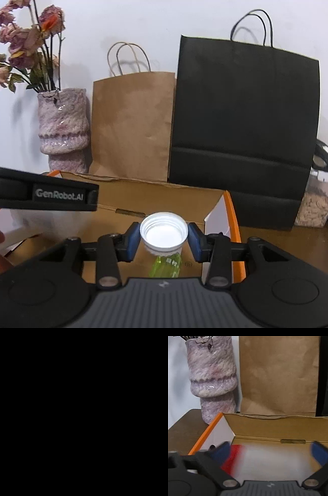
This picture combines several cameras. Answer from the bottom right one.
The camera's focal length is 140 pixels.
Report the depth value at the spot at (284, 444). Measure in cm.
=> 29.6 cm
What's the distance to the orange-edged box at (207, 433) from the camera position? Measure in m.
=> 0.245 m
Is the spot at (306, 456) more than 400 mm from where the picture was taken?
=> nope
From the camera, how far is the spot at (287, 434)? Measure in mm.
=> 296 mm
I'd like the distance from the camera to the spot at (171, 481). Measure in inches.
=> 2.3 in
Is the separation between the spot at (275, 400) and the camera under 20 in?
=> yep
